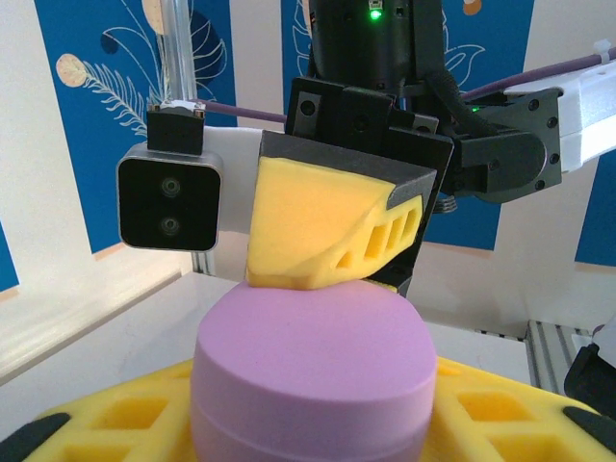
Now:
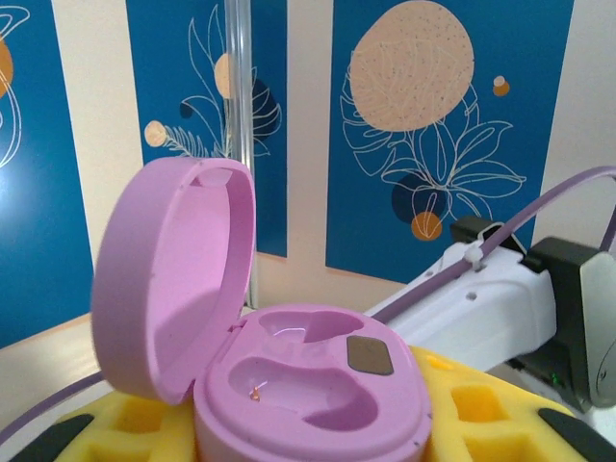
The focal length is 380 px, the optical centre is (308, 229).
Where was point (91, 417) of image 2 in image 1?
on the gripper
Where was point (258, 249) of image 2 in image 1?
hidden
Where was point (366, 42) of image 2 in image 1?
out of view
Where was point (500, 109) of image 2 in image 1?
[470, 30]
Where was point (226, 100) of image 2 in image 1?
[160, 36]
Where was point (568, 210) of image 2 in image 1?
hidden
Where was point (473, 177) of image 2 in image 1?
hidden
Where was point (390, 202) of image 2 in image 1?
hidden
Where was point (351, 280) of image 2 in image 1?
hidden
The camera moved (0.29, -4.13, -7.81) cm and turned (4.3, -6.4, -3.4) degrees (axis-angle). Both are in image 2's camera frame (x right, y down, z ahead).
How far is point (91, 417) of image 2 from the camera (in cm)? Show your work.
In image 1: it moves with the camera, so can't triangulate
Estimated depth ≈ 6.3 cm
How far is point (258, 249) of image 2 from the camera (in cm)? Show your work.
In image 1: hidden, so can't triangulate
Estimated depth ≈ 101.2 cm
